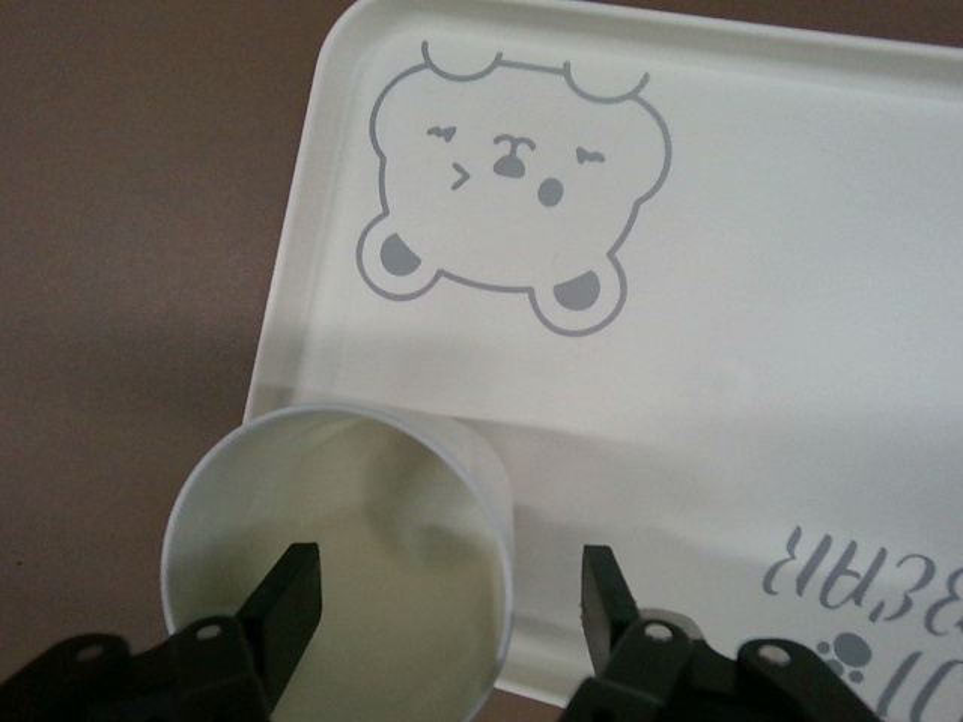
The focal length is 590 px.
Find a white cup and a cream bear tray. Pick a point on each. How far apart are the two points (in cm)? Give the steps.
White cup: at (399, 492), depth ≈ 20.3 cm
Cream bear tray: at (650, 247), depth ≈ 19.1 cm
Offset in the image plane ≈ 11.8 cm
Depth offset = 20.3 − 19.1 = 1.2 cm
Straight-line distance = √(offset in the image plane² + depth offset²) = √(11.8² + 1.2²) = 11.9 cm
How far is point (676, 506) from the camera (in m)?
0.190
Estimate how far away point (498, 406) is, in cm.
19.8
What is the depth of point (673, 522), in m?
0.190
